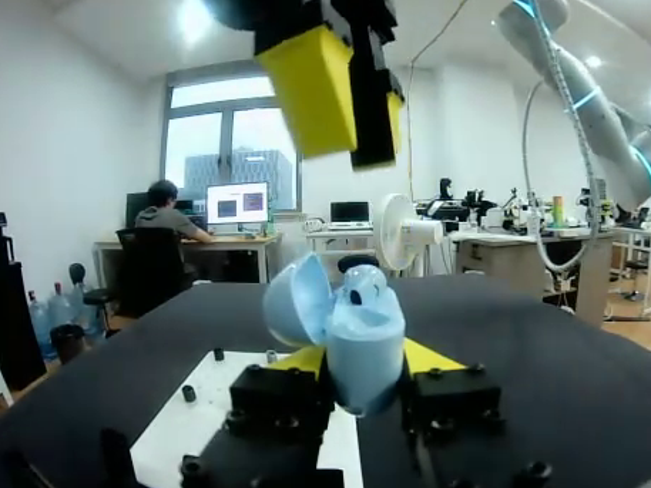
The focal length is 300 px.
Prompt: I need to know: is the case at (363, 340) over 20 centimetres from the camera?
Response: no

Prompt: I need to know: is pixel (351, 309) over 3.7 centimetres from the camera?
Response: yes

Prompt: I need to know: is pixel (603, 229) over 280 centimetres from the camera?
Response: no

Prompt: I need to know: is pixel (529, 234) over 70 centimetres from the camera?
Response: yes

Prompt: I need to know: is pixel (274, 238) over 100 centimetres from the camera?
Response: yes

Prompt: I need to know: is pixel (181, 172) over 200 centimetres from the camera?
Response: yes

